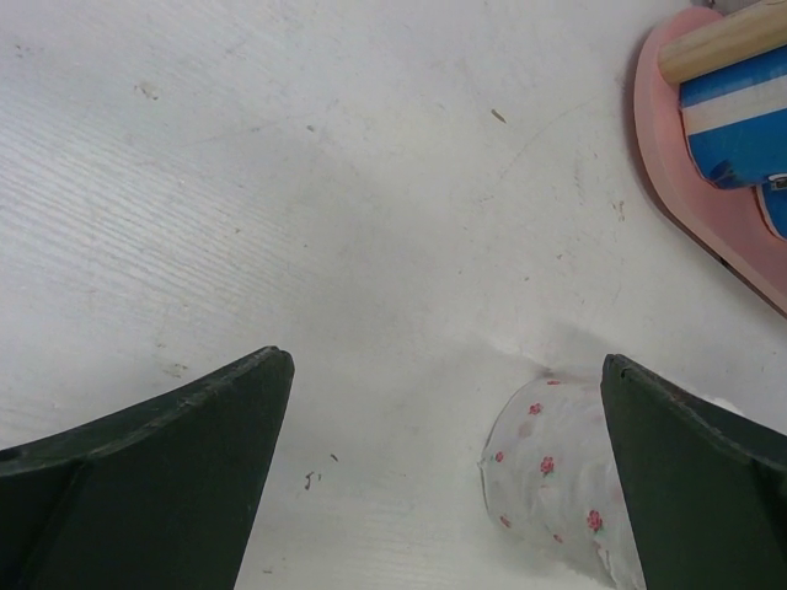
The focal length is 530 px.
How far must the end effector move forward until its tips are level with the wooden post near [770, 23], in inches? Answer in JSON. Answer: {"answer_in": 10.2}
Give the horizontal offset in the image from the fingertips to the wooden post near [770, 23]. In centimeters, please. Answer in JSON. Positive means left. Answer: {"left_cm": -19.2}
